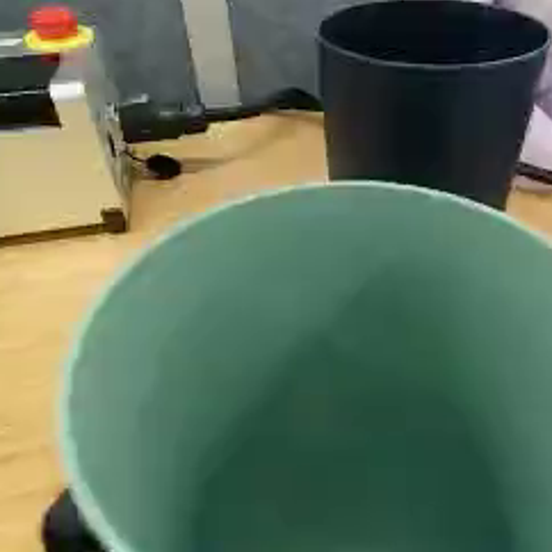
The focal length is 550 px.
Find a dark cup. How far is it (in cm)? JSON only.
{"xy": [427, 80], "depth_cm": 17.3}
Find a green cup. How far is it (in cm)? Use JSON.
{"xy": [356, 404], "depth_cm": 15.5}
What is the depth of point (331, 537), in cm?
19.4
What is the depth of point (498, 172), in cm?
20.9
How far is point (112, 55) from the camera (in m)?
0.49
